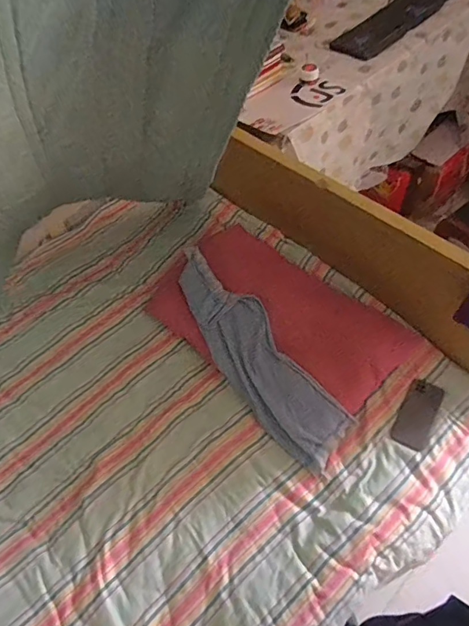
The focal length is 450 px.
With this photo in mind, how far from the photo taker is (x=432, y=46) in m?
1.443

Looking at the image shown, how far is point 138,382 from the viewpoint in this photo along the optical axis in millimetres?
1231

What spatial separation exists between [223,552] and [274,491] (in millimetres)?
172

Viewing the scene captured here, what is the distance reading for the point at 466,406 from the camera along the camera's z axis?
109.3cm

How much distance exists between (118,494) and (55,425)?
0.258 metres

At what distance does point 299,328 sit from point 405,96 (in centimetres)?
95.3

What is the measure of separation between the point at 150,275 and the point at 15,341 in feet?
1.449

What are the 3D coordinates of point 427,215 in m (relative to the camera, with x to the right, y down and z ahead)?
(0.858, -0.431, 2.009)

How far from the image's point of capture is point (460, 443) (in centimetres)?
106.8

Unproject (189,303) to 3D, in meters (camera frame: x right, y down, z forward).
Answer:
(-0.123, -0.026, 1.237)

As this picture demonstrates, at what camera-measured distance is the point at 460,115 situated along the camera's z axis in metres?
1.905

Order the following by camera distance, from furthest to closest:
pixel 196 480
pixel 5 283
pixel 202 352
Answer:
pixel 5 283, pixel 202 352, pixel 196 480

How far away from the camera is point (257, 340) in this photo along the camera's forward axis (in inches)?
45.45

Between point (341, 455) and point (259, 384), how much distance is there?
25.4cm

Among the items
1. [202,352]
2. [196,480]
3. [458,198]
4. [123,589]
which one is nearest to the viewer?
[123,589]

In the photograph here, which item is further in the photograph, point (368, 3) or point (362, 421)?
point (368, 3)

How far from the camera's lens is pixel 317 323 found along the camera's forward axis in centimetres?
114.9

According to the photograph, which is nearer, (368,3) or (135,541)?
(135,541)

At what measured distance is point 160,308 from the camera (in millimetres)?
1280

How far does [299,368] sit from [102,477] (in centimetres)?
55.1

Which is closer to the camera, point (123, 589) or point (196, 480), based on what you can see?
point (123, 589)

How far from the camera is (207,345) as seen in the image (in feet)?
3.964

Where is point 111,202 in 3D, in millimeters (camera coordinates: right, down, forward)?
(-422, -379, 1552)
